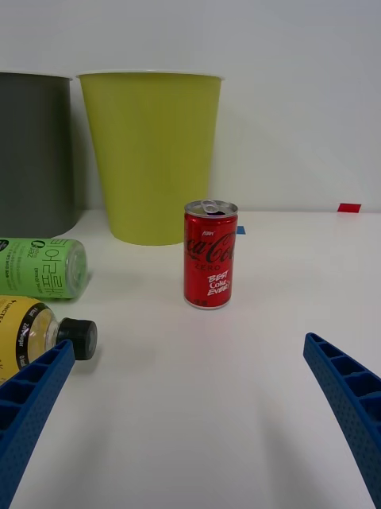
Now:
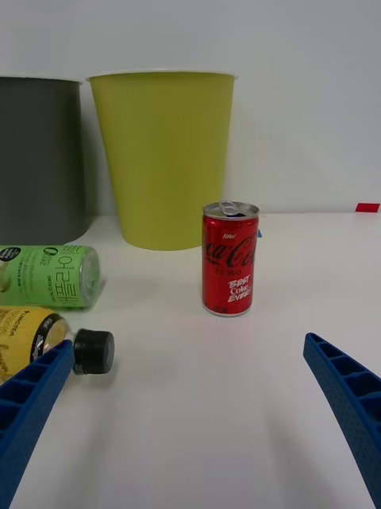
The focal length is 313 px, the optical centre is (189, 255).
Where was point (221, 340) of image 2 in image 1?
[200, 331]
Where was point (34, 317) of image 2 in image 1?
[20, 306]
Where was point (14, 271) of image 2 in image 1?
[2, 263]
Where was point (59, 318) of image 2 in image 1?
[45, 307]
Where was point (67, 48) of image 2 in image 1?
[57, 43]
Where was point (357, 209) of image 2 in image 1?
[339, 209]
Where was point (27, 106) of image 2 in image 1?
[16, 101]
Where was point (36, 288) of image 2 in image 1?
[23, 279]
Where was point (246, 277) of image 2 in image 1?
[225, 273]
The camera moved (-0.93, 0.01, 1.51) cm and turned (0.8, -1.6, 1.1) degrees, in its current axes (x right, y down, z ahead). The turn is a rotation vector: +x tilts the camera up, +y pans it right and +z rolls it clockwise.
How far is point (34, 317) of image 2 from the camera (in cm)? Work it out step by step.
Match in image 1: (20, 306)
Lens distortion: small
Without the rotation = (20, 306) rotated by (-0.8, 1.6, -1.1) degrees = (32, 313)
Disparity in y = 313 - 317 = -4 px, too small to triangulate
Depth by eye ≈ 21.5 cm
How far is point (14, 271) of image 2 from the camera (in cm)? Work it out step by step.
Match in image 1: (2, 263)
Lens distortion: small
Without the rotation = (2, 263) rotated by (-0.8, 1.6, -1.1) degrees = (14, 271)
Disparity in x = 14 - 14 = 0 px, too small to triangulate
Depth by eye ≈ 30.0 cm
